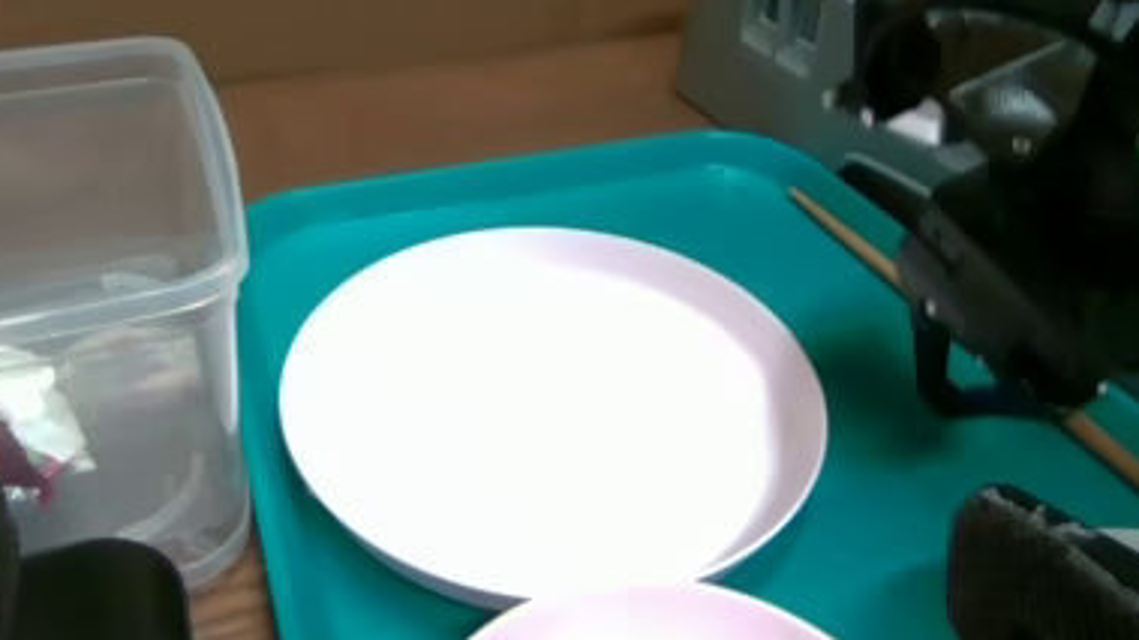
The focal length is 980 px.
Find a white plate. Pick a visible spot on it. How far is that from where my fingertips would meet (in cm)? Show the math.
Where the fingertips would meet: pixel (476, 522), depth ≈ 9.5 cm
White plate: pixel (554, 398), depth ≈ 35.8 cm
Ahead = object depth − fingertip depth = 35.8 − 9.5 = 26.3 cm
Right of the fingertips ≈ 2.6 cm
Down from the fingertips ≈ 4.7 cm
Distance = √(ahead² + right² + down²) = √(26.3² + 2.6² + 4.7²) = 26.8 cm
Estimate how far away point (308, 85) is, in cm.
60.9
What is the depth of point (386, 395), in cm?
35.5
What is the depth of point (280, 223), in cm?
45.4
